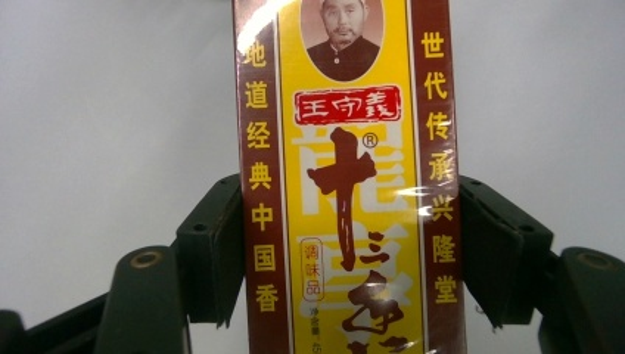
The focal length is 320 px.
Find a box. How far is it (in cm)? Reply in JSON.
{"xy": [345, 74], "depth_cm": 7.8}
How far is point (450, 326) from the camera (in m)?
0.077
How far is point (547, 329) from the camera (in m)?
0.061
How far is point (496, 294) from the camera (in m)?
0.069
